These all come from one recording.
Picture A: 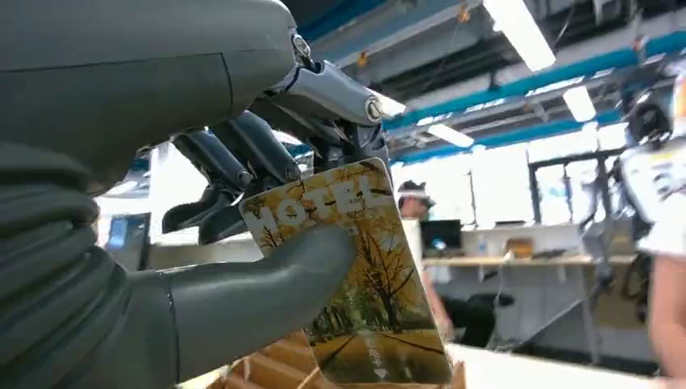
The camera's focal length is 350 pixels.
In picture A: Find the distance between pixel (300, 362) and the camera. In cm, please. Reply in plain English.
Relative to the camera, pixel (300, 362) sits at a depth of 31.4 centimeters.
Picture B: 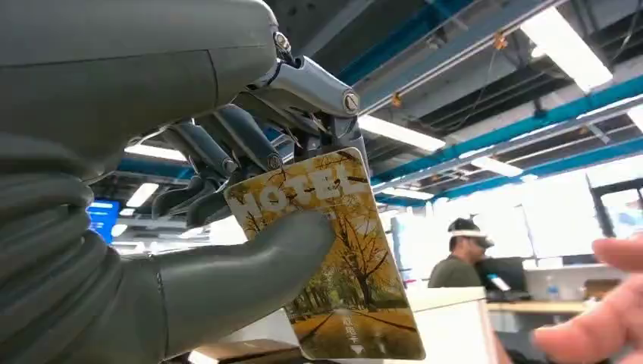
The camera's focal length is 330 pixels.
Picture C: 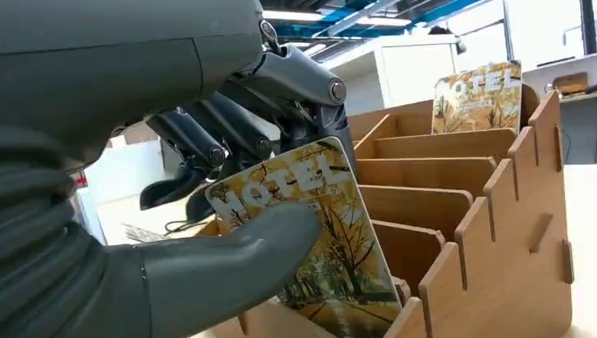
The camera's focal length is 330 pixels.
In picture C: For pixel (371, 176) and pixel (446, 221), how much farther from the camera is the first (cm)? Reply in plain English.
With pixel (446, 221) set to zero depth, pixel (371, 176) sits at 6.2 centimeters.
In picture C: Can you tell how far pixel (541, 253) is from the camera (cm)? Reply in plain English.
Pixel (541, 253) lies at roughly 14.4 centimeters from the camera.
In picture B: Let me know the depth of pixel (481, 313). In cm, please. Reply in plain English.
The distance between the camera and pixel (481, 313) comes out to 47.3 centimeters.
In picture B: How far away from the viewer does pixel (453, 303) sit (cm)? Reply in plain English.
Pixel (453, 303) appears at a camera distance of 44.2 centimeters.
